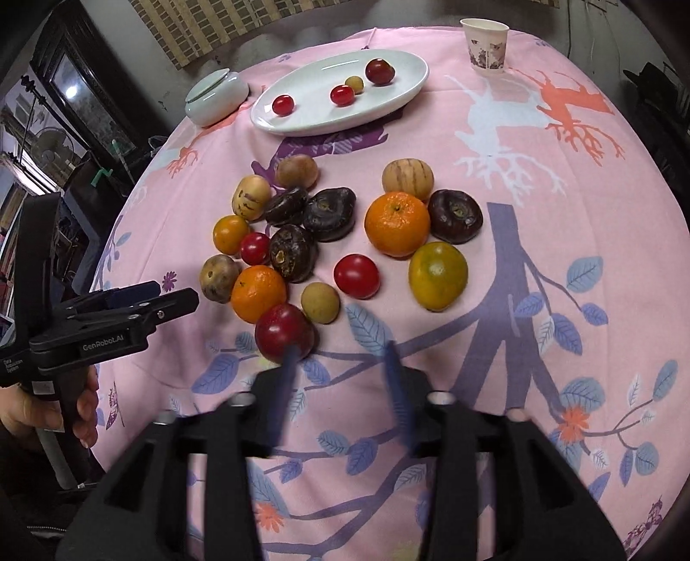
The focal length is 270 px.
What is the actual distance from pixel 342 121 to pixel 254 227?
5.61 inches

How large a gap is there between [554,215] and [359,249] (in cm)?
17.1

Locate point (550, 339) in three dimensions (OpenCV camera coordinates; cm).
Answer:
(14.3, 3.9, 13.7)

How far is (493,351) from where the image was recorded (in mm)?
149

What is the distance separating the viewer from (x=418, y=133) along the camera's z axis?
24.0cm

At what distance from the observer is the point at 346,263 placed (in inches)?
7.14

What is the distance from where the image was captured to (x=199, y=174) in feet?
1.119

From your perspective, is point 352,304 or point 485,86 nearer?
point 352,304

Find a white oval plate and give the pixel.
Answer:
(301, 121)

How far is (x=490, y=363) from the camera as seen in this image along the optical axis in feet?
0.480

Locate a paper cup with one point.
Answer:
[484, 45]

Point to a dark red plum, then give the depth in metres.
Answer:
(284,332), 0.164 metres

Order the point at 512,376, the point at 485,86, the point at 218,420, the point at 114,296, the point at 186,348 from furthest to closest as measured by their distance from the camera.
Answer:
1. the point at 485,86
2. the point at 186,348
3. the point at 114,296
4. the point at 512,376
5. the point at 218,420

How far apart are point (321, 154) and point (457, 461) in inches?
11.44

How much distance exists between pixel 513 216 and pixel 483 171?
54mm

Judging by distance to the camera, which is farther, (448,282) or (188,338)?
(188,338)

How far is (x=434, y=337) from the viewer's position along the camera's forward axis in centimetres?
16.5

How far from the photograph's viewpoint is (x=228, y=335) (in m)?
0.213

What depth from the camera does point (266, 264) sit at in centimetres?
22.6

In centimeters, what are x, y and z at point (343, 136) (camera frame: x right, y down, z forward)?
(0.1, -16.8, 27.2)
